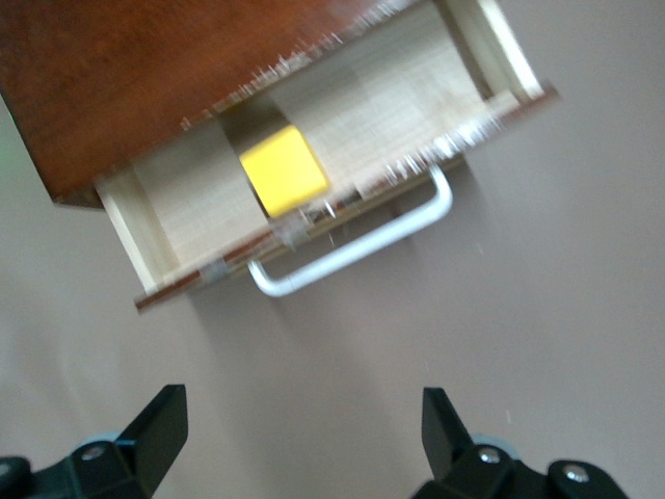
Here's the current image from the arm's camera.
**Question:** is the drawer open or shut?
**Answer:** Open

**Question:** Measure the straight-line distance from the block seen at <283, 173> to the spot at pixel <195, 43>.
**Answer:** 100 mm

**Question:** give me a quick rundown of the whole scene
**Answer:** A wooden cabinet with a pulled-out drawer sits over a plain grey surface, and a yellow block lies inside the drawer. The drawer front has a pale bar handle and some clear tape on it. Two black gripper fingers show at the bottom of the frame.

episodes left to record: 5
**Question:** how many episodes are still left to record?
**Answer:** There are 5 episodes left to record.

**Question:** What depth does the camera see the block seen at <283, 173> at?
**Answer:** 294 mm

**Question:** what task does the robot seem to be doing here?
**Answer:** It looks like a drawer task, either putting the yellow block in or taking it out, or working the drawer itself.

